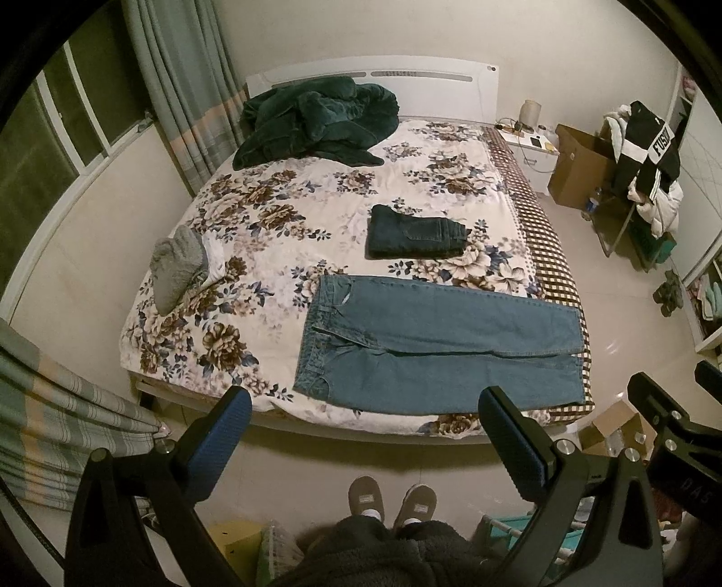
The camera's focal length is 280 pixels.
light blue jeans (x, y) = [433, 343]
